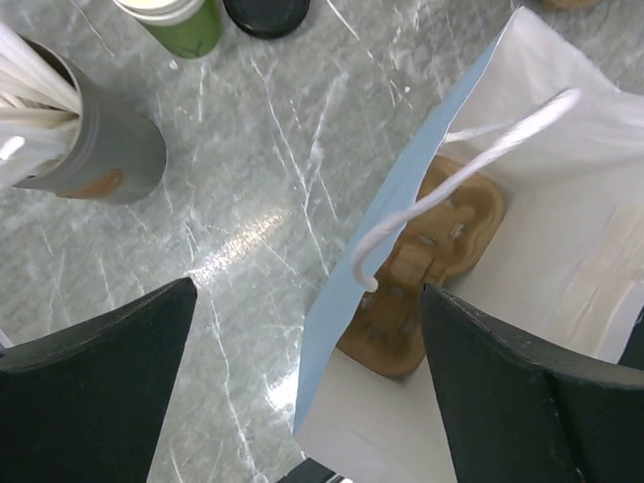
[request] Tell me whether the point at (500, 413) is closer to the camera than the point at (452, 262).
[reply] yep
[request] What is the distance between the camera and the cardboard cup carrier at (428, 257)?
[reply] Its depth is about 0.384 m.
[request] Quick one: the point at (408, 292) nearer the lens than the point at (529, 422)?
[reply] nope
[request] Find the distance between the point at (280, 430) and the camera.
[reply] The depth is 0.432 m.
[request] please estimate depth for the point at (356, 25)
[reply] The camera is 0.433 m from the point at (356, 25).
